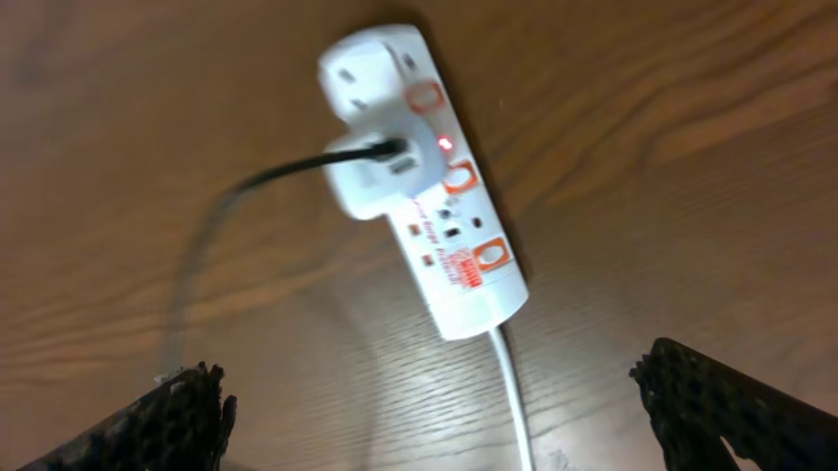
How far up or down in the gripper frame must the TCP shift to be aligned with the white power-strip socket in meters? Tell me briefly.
You need 0.053 metres up.
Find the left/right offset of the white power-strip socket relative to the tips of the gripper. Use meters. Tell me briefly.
Something like 0.023 metres left.
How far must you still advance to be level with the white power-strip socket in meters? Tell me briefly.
Something like 0.212 metres.
